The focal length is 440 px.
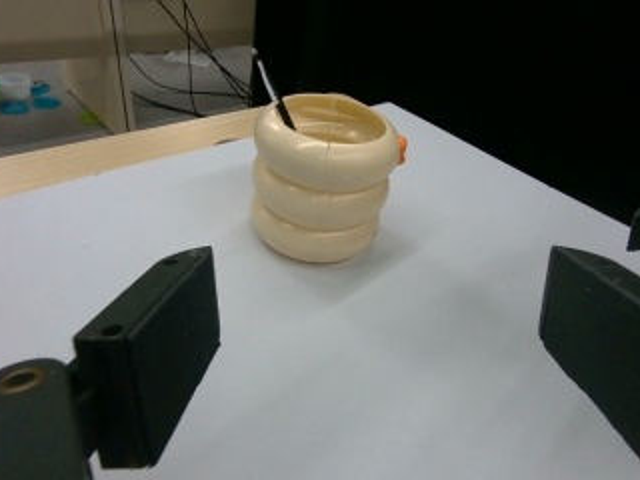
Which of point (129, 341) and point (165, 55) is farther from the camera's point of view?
point (165, 55)

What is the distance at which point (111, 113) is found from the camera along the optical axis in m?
1.734

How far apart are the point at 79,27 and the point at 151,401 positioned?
1721mm

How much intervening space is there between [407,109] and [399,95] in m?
0.048

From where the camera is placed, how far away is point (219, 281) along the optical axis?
30.7 cm

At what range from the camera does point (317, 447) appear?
22.5 centimetres

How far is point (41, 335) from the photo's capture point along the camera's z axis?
10.01 inches

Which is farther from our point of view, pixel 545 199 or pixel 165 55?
pixel 165 55

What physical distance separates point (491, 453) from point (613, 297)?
195 millimetres

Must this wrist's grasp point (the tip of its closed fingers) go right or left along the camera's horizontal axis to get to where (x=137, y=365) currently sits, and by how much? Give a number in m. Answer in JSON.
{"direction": "left", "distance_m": 0.044}

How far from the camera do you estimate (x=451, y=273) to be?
1.137 feet

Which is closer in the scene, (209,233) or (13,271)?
(13,271)

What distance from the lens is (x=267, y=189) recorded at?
0.304m

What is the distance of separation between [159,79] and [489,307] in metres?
2.301

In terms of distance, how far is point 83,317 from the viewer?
0.268 meters

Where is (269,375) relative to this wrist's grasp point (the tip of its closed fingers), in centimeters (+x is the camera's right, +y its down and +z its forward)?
(-4.6, 7.1, 14.2)

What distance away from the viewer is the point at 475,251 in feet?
1.228

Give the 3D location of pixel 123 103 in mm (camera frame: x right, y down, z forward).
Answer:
(-732, -512, 1661)

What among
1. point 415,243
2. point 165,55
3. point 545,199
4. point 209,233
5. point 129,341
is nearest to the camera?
point 129,341

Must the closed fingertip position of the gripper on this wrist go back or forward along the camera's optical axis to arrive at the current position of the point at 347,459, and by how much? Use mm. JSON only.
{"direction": "forward", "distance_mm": 110}

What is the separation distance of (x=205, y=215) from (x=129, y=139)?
188mm

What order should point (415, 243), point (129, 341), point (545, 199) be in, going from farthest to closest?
point (545, 199), point (415, 243), point (129, 341)

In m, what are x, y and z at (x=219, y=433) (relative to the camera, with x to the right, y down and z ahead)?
(-0.051, 0.099, 0.224)

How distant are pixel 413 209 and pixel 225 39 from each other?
1611 mm

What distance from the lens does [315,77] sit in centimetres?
140.1

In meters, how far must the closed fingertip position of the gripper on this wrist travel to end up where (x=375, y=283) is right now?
0.217

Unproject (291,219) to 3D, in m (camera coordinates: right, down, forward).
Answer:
(-0.020, -0.015, 0.305)
